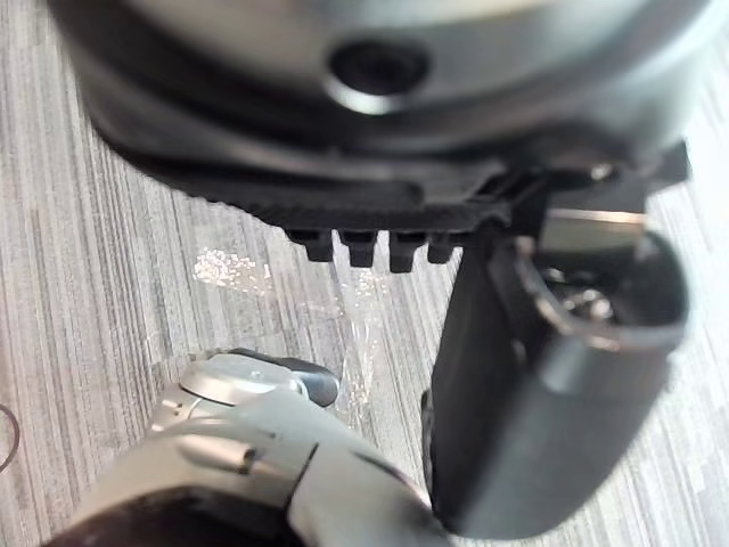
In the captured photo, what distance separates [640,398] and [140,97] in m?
0.071

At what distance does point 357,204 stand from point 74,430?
71.3cm

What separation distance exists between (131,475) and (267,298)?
0.526m

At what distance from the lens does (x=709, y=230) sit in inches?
29.01

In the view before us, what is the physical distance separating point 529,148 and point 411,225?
0.077 feet

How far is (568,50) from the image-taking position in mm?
39

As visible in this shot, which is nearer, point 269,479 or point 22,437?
point 269,479

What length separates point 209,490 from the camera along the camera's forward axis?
0.065 meters

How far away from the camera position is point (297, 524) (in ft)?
0.202

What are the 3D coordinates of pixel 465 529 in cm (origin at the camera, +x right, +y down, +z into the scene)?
(1.6, 4.5, 6.4)

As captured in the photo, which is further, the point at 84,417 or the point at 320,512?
the point at 84,417

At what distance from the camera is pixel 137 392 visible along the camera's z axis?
21.33 inches

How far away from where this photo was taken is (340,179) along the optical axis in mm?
47

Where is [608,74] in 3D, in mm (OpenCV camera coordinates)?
(26, -25, 39)

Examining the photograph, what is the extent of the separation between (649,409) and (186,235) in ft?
2.137

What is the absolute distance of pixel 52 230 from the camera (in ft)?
1.816

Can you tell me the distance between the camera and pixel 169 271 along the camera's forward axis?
1.856ft

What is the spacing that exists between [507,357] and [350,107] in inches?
1.48

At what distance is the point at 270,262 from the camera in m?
0.583

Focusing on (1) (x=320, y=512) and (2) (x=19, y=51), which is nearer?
(1) (x=320, y=512)

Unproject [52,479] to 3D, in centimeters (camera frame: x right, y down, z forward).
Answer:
(-50.9, 29.0, 51.7)
